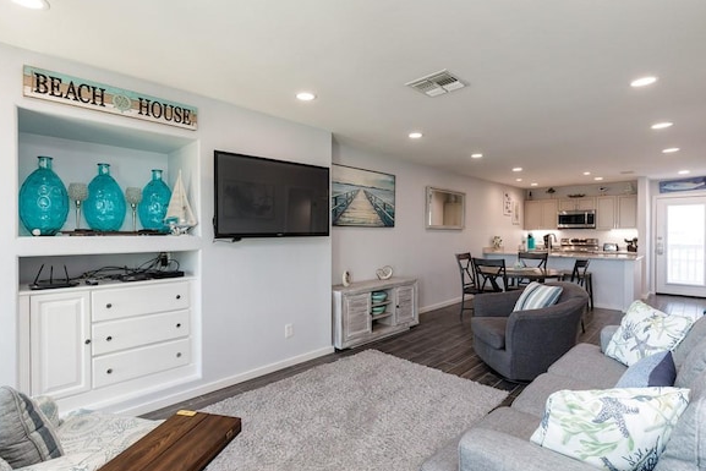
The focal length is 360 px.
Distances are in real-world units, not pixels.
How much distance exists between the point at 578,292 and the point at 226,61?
358cm

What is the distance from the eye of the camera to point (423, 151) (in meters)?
4.90

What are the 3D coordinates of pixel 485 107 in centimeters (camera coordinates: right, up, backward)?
(117, 114, -317)

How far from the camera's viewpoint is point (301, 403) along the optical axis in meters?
2.81

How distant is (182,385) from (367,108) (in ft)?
9.31

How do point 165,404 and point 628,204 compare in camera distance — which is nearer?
point 165,404

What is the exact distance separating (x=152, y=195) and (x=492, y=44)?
110 inches

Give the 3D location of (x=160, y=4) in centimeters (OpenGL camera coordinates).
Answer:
(-94, 113, -175)

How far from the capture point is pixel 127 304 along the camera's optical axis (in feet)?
8.79

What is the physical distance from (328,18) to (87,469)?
208cm

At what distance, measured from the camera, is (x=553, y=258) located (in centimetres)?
651

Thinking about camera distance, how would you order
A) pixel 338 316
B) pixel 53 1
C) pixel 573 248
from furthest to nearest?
1. pixel 573 248
2. pixel 338 316
3. pixel 53 1

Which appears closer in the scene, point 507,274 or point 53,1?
point 53,1

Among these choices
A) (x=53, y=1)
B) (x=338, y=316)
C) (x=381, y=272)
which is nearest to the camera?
(x=53, y=1)

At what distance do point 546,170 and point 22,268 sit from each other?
7.08 m

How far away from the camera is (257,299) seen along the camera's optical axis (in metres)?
3.38

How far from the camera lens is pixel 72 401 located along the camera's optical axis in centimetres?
246

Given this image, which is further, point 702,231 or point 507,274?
point 702,231

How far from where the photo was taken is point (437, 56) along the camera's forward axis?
2.27 m

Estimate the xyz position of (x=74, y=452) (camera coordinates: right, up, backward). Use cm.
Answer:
(-108, -84, -140)

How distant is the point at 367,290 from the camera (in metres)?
4.31

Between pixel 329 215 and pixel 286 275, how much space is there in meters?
0.77

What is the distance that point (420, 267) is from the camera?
595 cm
